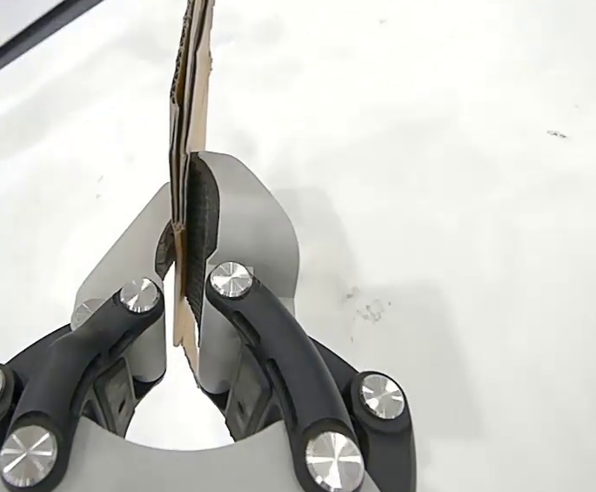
Nearer to camera: point 118,139, or point 427,279? Tell me briefly.
=> Of point 118,139 and point 427,279, nearest the camera position is point 427,279.
Find the difference in distance from the camera, point 313,69 versus point 492,389. Answer in mm. Roughly is fine. Tell me briefly.
=> Along the optical axis, point 313,69 is offset behind point 492,389 by 130mm.
how far apart point 492,389 and point 118,139
Answer in mm. Roughly is fine. Tell me briefly.
=> Between point 492,389 and point 118,139, the distance is 358mm.
